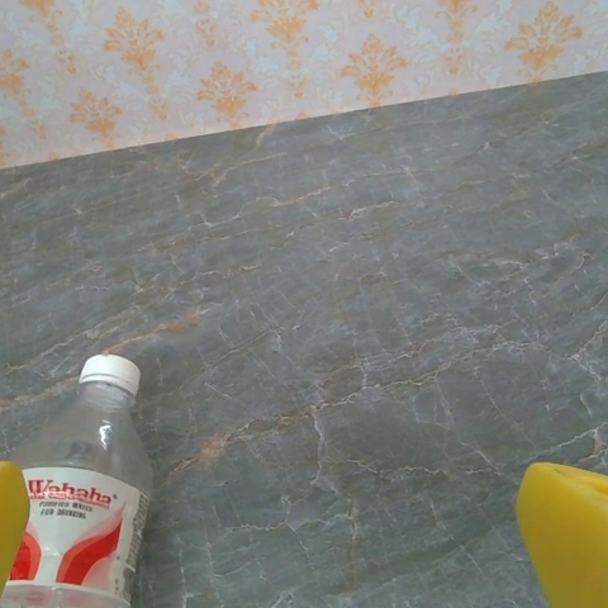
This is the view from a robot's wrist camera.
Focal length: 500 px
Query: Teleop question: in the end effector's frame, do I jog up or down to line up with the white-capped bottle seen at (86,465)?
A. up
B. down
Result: B.
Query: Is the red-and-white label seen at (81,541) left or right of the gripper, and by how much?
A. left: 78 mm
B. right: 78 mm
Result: A.
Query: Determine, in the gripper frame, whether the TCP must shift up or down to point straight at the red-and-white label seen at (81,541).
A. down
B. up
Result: A.
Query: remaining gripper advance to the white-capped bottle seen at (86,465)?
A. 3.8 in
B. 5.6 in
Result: A.
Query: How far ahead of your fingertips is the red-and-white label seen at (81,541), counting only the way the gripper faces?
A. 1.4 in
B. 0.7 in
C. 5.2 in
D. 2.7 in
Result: D.
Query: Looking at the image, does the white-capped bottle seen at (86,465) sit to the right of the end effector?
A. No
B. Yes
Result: A.
